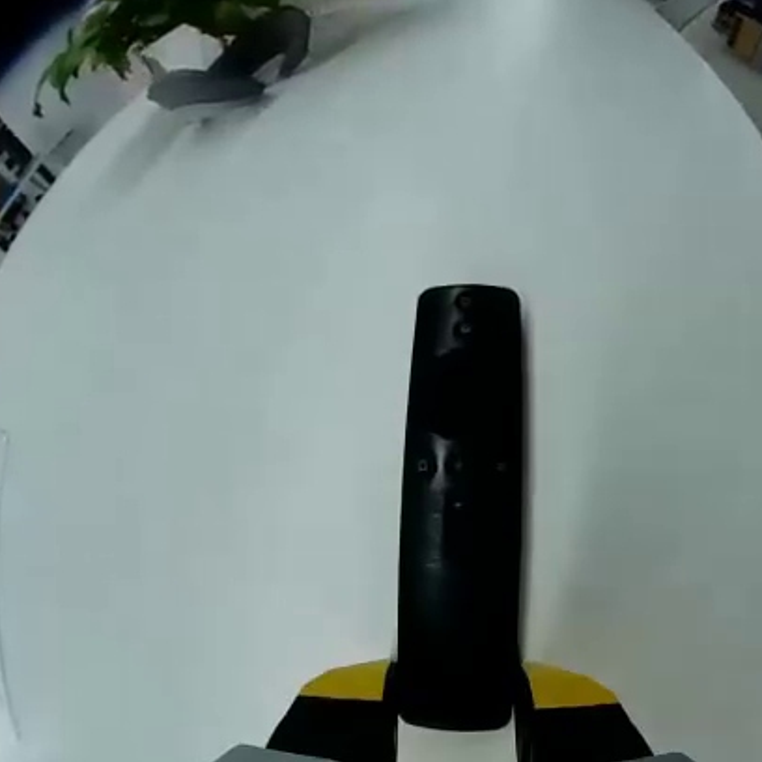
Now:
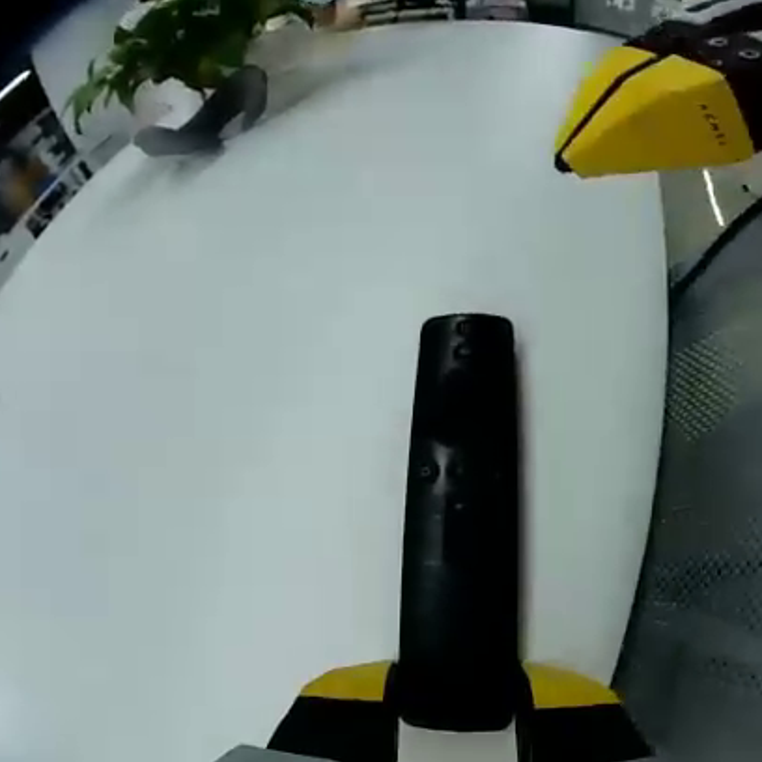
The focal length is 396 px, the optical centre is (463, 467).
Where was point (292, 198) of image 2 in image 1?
[445, 151]
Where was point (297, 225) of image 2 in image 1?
[482, 186]
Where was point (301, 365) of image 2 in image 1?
[598, 383]
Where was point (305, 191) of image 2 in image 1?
[459, 143]
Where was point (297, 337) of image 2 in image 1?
[576, 344]
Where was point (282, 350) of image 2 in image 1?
[563, 361]
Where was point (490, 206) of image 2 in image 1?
[692, 201]
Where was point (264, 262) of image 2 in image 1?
[460, 232]
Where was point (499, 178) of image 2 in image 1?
[679, 165]
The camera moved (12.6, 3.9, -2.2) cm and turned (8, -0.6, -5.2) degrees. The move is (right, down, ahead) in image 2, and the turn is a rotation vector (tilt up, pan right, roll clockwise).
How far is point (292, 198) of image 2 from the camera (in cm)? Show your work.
Same point in image 1: (445, 151)
Lens distortion: too large to triangulate
Estimated depth ~ 21.0 cm
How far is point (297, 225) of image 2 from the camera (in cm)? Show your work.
Same point in image 1: (482, 186)
Lens distortion: too large to triangulate
Estimated depth ~ 19.8 cm
